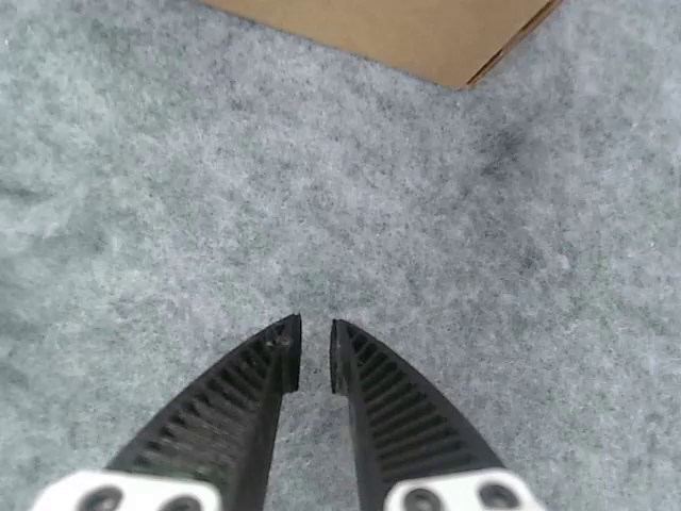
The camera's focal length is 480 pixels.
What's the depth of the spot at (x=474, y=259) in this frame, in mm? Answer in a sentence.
Seen from the camera, the spot at (x=474, y=259) lies at a depth of 218 mm.
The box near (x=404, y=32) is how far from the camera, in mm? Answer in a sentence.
The box near (x=404, y=32) sits 186 mm from the camera.
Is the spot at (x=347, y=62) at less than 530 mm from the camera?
yes
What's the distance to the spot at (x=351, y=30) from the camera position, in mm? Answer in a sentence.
From the lens, the spot at (x=351, y=30) is about 193 mm away.
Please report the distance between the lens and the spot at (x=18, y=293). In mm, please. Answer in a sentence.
The spot at (x=18, y=293) sits 184 mm from the camera.
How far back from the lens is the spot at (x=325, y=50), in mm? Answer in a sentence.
In camera coordinates, the spot at (x=325, y=50) has a depth of 211 mm.
